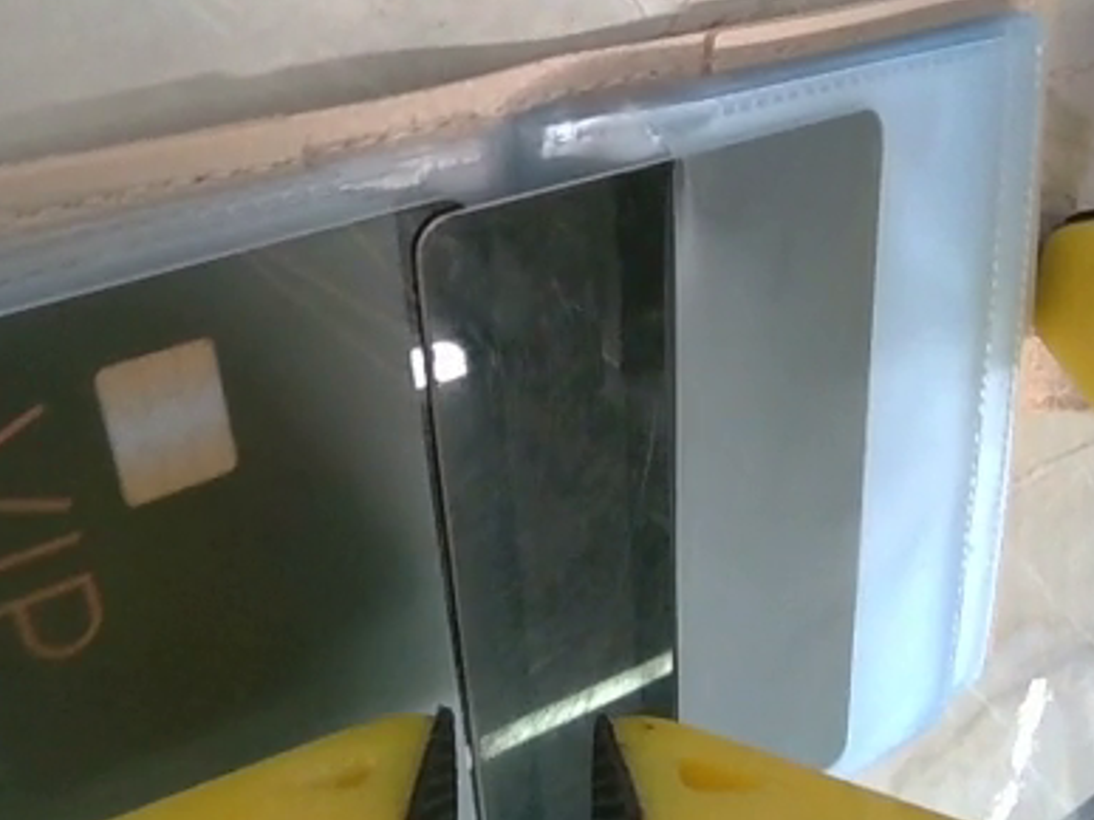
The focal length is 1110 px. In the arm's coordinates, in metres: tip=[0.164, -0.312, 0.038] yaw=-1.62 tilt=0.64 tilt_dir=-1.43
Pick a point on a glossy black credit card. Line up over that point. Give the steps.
Glossy black credit card: pixel (549, 496)
Where the gripper would land: (425, 680)
Offset right in the picture ≈ 0.015 m
Offset up in the picture ≈ 0.016 m
Picture right, in the arm's axes = (cos(yaw), sin(yaw)) = (cos(-1.62), sin(-1.62)) = (-0.049, -0.999)
Picture up, in the arm's axes = (-sin(yaw), cos(yaw)) = (0.999, -0.049)
Move = offset right * picture right + offset up * picture up = 0.015 * (-0.049, -0.999) + 0.016 * (0.999, -0.049) = (0.015, -0.016) m
Target = tip + move = (0.164, -0.312) + (0.015, -0.016) = (0.179, -0.328) m
Length of the move = sqrt(0.015^2 + (-0.016)^2) = 0.022 m
Already lined up (within 0.02 m)? 0.022 >= 0.02, so no
